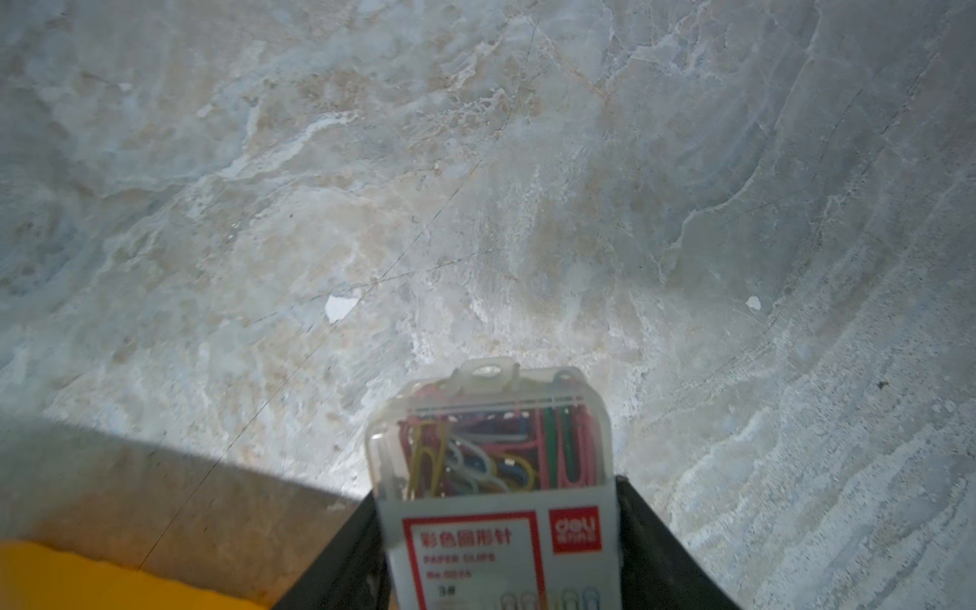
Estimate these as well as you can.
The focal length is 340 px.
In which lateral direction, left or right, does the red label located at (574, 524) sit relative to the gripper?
That's right.
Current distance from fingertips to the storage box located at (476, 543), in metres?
The gap is 0.021m.
